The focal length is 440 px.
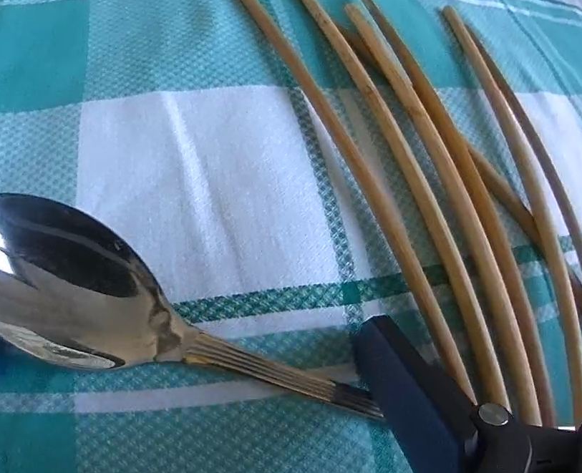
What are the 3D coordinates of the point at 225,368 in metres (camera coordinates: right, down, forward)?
(-0.016, 0.034, 0.109)

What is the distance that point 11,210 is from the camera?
0.094 m

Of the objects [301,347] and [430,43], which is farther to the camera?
[430,43]

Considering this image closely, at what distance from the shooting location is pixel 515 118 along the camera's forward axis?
179mm

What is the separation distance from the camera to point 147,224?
122 mm

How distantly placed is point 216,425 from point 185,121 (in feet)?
0.314

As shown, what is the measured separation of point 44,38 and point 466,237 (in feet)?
0.582

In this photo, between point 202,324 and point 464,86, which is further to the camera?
point 464,86

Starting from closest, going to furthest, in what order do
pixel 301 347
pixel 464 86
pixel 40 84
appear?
pixel 301 347 → pixel 40 84 → pixel 464 86

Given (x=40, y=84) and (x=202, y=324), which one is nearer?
(x=202, y=324)

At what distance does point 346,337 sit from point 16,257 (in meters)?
0.088

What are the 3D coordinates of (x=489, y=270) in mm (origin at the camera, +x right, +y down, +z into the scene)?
(65, 12, 133)

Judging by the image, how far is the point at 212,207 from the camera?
129mm

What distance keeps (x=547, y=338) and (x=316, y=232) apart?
0.093m

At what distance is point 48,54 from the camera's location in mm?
143

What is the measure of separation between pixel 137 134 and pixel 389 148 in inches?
3.46

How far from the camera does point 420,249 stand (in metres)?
0.139

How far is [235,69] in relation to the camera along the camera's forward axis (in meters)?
0.156

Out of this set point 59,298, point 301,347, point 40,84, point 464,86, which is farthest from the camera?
point 464,86

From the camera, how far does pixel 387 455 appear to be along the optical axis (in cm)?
10.7

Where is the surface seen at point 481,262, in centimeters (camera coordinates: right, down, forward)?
(6.3, 0.9, 13.5)

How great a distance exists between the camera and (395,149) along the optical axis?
0.151 m

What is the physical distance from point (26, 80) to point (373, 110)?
13.1 centimetres
